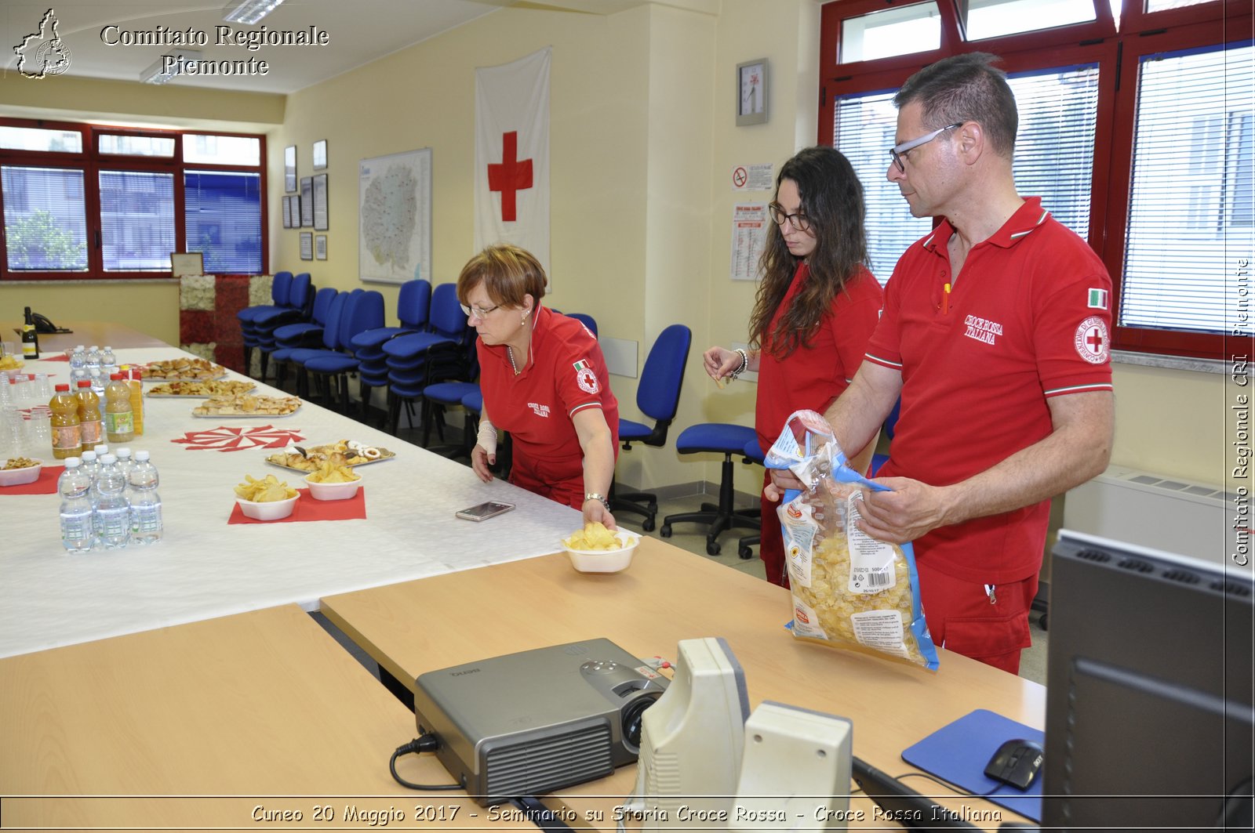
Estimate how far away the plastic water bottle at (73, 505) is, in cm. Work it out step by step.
Opposite edges: (72, 457), (78, 552)
True size ≈ 19.8 cm
Apparent size = sqrt((78 - 72)^2 + (552 - 457)^2) = 95 px
Focal length ≈ 910 px
Depth = focal length * true size / apparent size = 910 * 19.8 / 95 = 189.7 cm
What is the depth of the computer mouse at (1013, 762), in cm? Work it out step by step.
Opposite edges: (993, 753), (1039, 774)
True size ≈ 6.1 cm
Apparent size = sqrt((1039 - 993)^2 + (774 - 753)^2) = 51 px
Depth = focal length * true size / apparent size = 910 * 6.1 / 51 = 108.8 cm
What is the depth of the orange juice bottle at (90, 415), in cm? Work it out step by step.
Opposite edges: (83, 379), (92, 449)
True size ≈ 21.4 cm
Apparent size = sqrt((92 - 83)^2 + (449 - 379)^2) = 71 px
Depth = focal length * true size / apparent size = 910 * 21.4 / 71 = 274.3 cm
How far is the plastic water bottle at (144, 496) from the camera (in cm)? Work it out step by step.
Opposite edges: (139, 450), (148, 543)
True size ≈ 20.2 cm
Apparent size = sqrt((148 - 139)^2 + (543 - 450)^2) = 93 px
Depth = focal length * true size / apparent size = 910 * 20.2 / 93 = 197.7 cm
